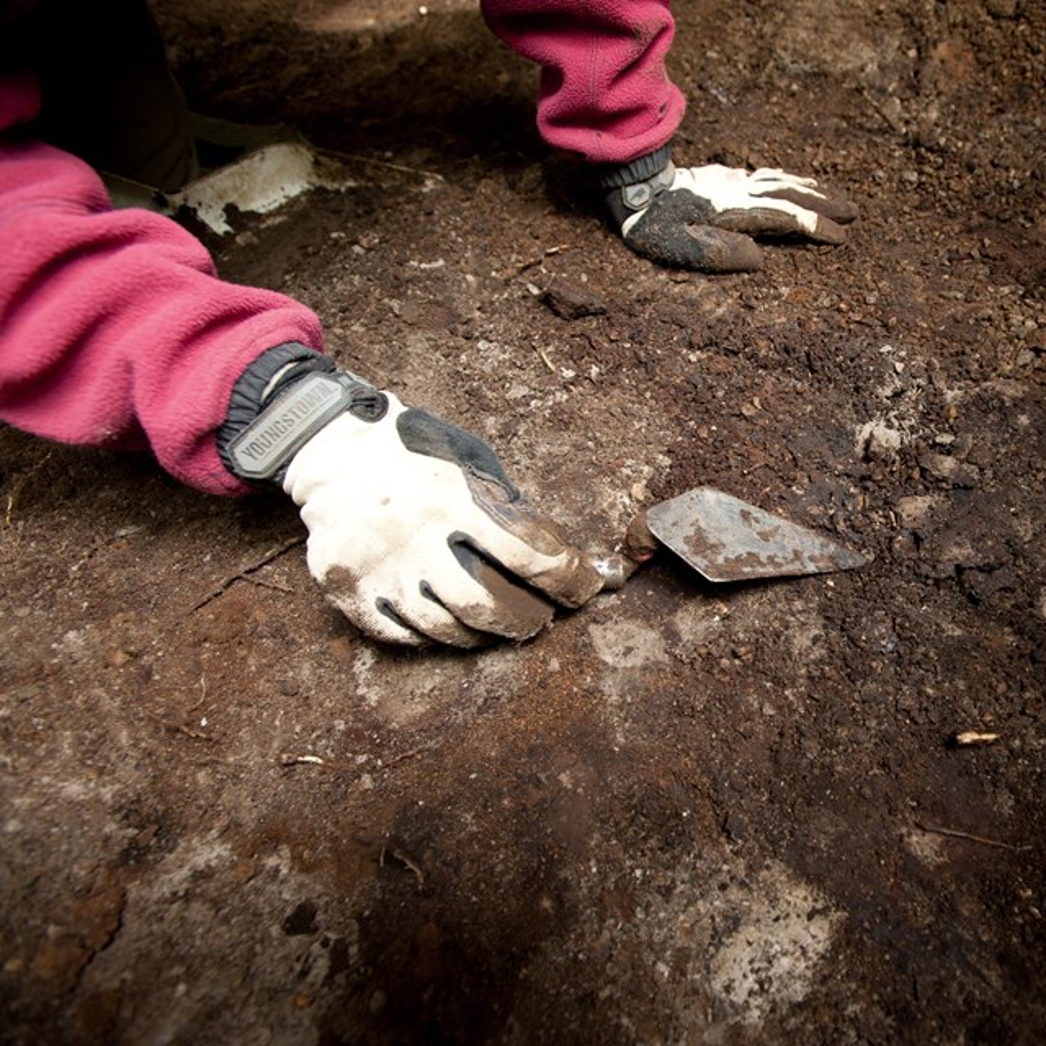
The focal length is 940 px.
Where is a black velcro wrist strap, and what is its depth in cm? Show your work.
Pixel: (299, 422)
Edges: (229, 464), (363, 383)
Size in pixels = √((363 − 229)² + (464 − 383)²) = 157 px
Physical size ≈ 7.9 cm
Distance = focal length × physical size / size in pixels = 940 × 7.9 / 157 = 47.3 cm
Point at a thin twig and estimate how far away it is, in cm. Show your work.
Pixel: (384, 164)
Edges: (324, 151), (445, 178)
Size in pixels = √((445 − 324)² + (178 − 151)²) = 124 px
Physical size ≈ 9.5 cm
Distance = focal length × physical size / size in pixels = 940 × 9.5 / 124 = 72.0 cm
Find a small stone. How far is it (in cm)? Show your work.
Pixel: (571, 301)
Edges: (541, 293), (605, 311)
Size in pixels = √((605 − 541)² + (311 − 293)²) = 66 px
Physical size ≈ 4.3 cm
Distance = focal length × physical size / size in pixels = 940 × 4.3 / 66 = 61.2 cm
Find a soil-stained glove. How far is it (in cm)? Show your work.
Pixel: (415, 520)
Edges: (265, 412), (549, 618)
Size in pixels = √((549 − 265)² + (618 − 412)²) = 351 px
Physical size ≈ 17.5 cm
Distance = focal length × physical size / size in pixels = 940 × 17.5 / 351 = 46.9 cm
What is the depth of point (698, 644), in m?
0.494
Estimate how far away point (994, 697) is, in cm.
46.3
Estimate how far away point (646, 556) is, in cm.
51.1
